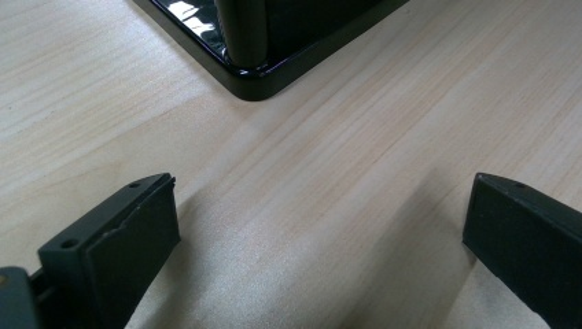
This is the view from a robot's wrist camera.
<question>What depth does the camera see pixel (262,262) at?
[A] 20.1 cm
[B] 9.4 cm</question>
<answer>[B]</answer>
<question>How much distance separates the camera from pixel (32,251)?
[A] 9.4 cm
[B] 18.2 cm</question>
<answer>[A]</answer>
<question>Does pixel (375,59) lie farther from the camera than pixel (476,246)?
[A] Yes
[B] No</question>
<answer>[A]</answer>
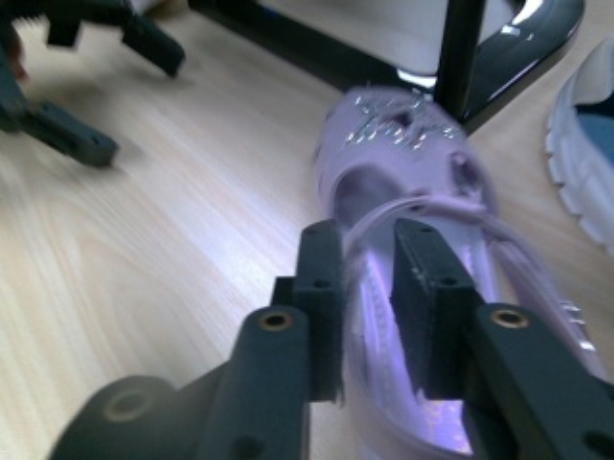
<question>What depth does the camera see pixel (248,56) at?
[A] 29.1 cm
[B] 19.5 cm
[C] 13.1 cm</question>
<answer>[A]</answer>
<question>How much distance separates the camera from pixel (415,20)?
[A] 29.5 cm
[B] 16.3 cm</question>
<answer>[A]</answer>
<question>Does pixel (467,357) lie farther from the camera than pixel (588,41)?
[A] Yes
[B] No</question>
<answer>[B]</answer>
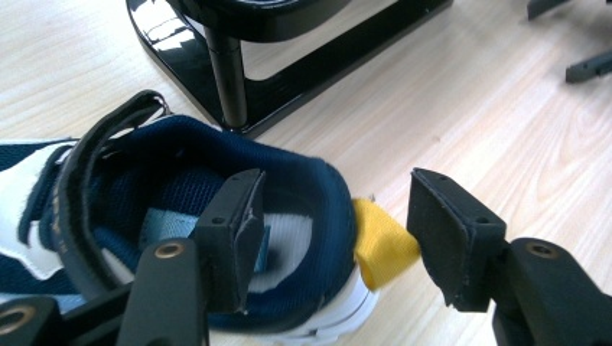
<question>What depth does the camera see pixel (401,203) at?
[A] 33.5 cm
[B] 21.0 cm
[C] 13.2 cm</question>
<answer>[B]</answer>
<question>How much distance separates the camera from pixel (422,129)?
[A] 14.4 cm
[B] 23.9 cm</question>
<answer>[B]</answer>
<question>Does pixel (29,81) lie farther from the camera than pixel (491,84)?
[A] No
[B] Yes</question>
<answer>[A]</answer>
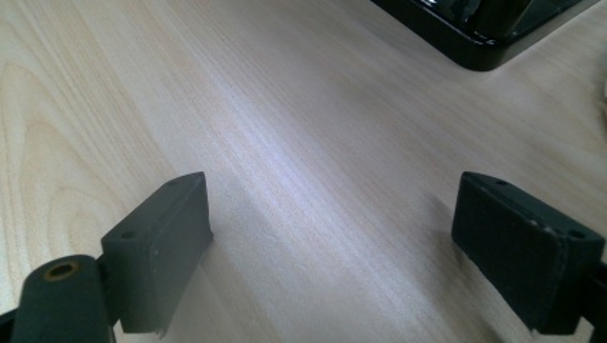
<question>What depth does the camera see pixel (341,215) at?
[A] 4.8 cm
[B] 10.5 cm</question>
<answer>[B]</answer>
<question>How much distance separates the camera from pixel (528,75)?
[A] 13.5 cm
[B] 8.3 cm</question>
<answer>[A]</answer>
